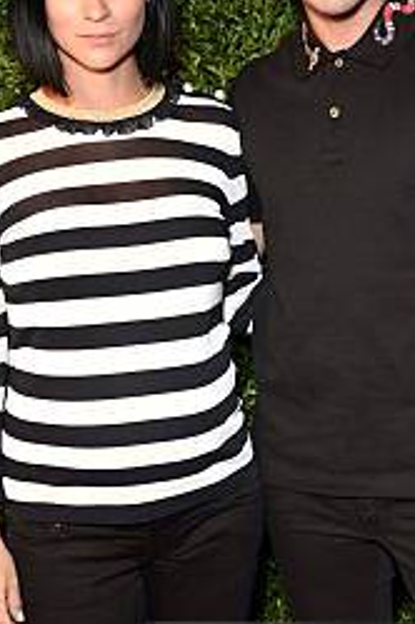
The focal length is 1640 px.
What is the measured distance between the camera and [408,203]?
9.43 ft

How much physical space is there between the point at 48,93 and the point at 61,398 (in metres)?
0.54

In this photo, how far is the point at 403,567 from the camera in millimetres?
3035

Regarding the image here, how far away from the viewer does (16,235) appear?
2815 mm

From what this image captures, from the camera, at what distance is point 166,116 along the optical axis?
2923 millimetres

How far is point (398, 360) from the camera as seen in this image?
9.63 feet

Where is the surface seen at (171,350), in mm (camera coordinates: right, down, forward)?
(-63, 67, 2843)

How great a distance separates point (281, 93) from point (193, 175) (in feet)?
0.86

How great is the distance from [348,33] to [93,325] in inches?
27.7

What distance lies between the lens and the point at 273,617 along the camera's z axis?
3.78 meters

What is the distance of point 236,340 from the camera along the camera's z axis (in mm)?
3712

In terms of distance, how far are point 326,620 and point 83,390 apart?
2.37 ft

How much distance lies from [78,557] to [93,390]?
11.7 inches

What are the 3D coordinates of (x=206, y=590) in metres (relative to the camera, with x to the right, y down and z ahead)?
(0.00, 0.50, 2.94)

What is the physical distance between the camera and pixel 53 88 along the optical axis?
9.59 feet

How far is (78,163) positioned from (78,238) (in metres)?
0.13

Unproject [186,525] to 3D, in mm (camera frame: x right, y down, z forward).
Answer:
(-38, 381, 2908)

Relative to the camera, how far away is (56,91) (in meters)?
2.93
